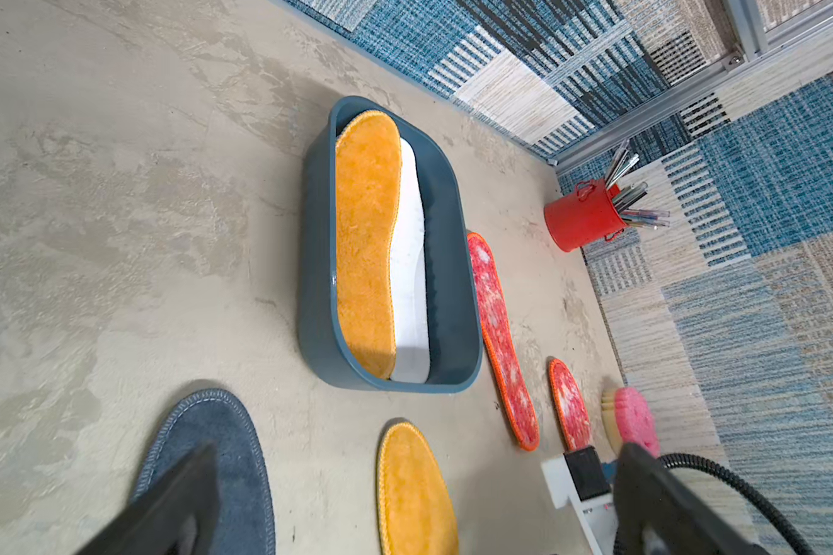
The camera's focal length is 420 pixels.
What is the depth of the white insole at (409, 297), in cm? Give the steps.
True size: about 21.9 cm
Opposite edges: (408, 143), (410, 382)
Apparent size = sqrt((410 - 408)^2 + (382 - 143)^2) = 239 px
Depth = focal length * true size / apparent size = 420 * 21.9 / 239 = 38.5 cm
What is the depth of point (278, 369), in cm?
30.6
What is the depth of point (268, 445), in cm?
28.3
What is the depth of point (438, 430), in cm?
39.1
